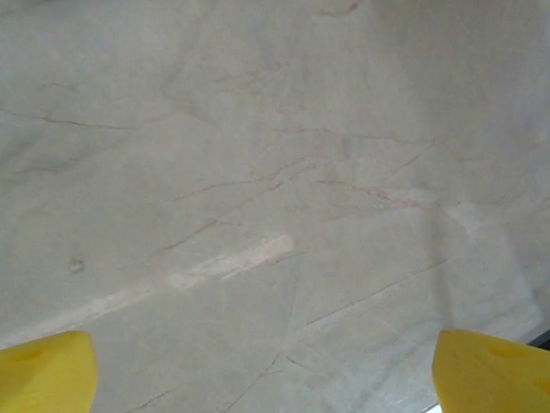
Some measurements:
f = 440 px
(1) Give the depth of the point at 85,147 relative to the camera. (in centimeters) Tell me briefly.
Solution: From where the picture was taken, the point at 85,147 is about 15.4cm away.
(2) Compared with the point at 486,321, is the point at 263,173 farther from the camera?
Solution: no
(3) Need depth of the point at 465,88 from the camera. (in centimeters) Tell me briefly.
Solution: From where the picture was taken, the point at 465,88 is about 23.6cm away.
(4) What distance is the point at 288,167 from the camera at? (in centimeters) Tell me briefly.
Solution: From the lens, the point at 288,167 is about 19.5cm away.
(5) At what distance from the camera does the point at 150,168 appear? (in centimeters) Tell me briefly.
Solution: The point at 150,168 lies at roughly 16.6cm from the camera.
